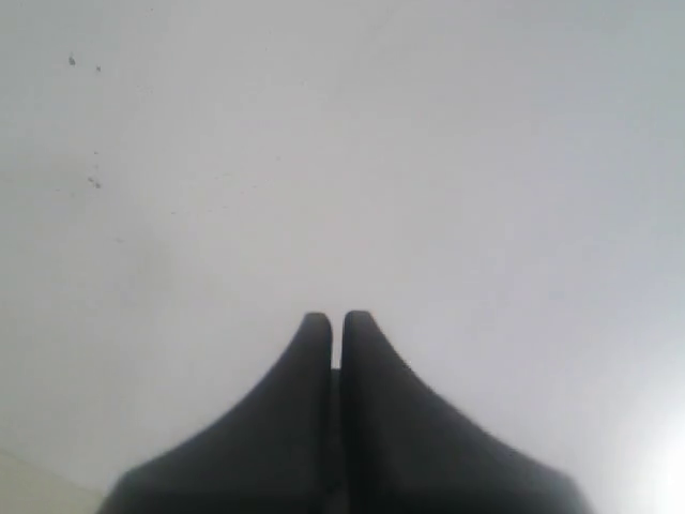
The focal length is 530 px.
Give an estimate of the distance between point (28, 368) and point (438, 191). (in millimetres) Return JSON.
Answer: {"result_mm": 337}
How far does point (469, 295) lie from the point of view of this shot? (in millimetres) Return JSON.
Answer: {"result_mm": 364}
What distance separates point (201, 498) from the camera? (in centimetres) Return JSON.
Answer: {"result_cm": 5.1}
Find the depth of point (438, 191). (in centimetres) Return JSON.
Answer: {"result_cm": 35.0}
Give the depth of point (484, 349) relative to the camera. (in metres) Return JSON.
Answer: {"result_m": 0.371}
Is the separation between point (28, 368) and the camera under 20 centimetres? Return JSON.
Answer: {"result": false}
